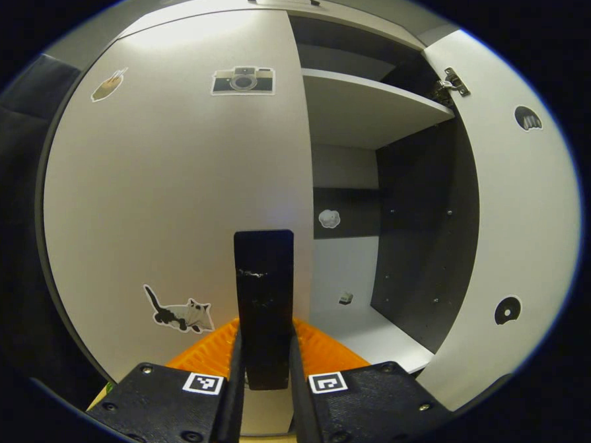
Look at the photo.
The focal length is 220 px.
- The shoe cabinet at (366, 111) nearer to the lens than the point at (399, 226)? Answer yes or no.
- Yes.
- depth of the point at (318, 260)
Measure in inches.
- Roughly 17.9 inches from the viewpoint.
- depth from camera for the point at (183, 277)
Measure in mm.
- Maybe 125 millimeters.
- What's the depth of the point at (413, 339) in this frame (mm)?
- It's roughly 298 millimeters from the lens.
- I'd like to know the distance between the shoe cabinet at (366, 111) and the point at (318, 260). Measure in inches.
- They're about 13.5 inches apart.
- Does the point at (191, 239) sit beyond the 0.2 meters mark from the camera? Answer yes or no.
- No.
